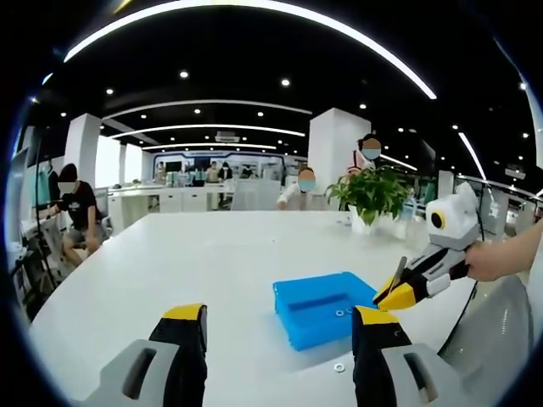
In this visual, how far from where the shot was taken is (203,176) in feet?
15.40

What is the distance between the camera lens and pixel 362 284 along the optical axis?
0.30m

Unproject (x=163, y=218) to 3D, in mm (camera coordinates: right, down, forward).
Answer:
(-645, -10, 834)

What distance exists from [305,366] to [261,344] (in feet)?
0.24

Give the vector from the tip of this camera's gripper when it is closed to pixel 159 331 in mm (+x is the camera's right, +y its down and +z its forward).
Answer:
(-64, -3, -55)

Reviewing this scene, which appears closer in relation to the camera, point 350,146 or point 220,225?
point 220,225

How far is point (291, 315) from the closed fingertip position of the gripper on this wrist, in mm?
196

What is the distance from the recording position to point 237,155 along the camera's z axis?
480.8cm

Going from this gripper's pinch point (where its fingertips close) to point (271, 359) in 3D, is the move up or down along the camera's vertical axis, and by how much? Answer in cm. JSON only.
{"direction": "down", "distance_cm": 13.1}

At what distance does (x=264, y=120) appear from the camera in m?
4.18

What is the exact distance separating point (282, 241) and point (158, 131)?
562.2 centimetres

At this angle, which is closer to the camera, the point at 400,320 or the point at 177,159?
the point at 400,320

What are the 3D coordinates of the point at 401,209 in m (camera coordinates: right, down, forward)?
(0.575, -0.053, 0.706)

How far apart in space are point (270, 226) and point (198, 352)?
77.5cm

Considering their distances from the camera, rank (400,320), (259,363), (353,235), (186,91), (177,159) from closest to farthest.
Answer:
(259,363), (400,320), (353,235), (186,91), (177,159)

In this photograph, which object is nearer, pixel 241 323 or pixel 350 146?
pixel 241 323

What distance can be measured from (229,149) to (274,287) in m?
5.20

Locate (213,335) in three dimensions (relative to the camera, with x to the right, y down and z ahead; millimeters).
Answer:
(-103, 177, 219)

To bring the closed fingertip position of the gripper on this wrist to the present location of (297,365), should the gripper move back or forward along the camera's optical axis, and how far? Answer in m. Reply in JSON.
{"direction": "forward", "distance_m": 0.064}

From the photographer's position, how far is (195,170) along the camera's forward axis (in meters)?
4.70

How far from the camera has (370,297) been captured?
27.3cm

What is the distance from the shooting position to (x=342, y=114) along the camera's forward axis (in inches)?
105.98

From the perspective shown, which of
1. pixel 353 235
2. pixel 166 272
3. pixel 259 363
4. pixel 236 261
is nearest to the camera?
pixel 259 363

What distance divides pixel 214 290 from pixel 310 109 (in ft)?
12.91

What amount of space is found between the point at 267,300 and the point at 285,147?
5.00m

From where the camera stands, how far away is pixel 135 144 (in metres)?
4.01

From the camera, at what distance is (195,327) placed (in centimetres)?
7.2
